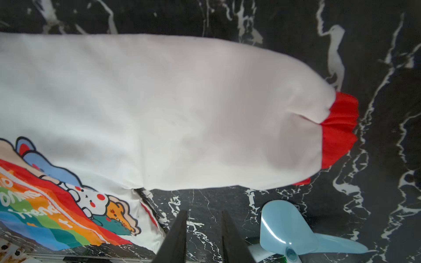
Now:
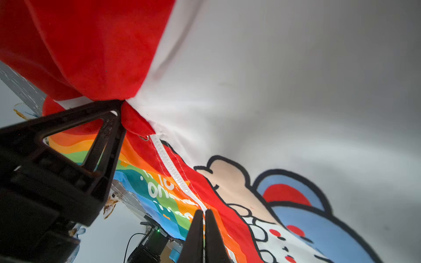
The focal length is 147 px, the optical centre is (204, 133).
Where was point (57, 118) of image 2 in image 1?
moved
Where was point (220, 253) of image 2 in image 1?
on the gripper
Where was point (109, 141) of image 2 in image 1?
out of view
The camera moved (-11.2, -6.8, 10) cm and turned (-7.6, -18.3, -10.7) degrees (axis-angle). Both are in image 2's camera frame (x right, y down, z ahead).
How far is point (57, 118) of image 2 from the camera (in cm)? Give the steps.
In image 1: it moved, so can't triangulate
Estimated depth ≈ 9.4 cm
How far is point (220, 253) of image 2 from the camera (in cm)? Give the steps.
In image 1: it moves with the camera, so can't triangulate
Estimated depth ≈ 6.1 cm
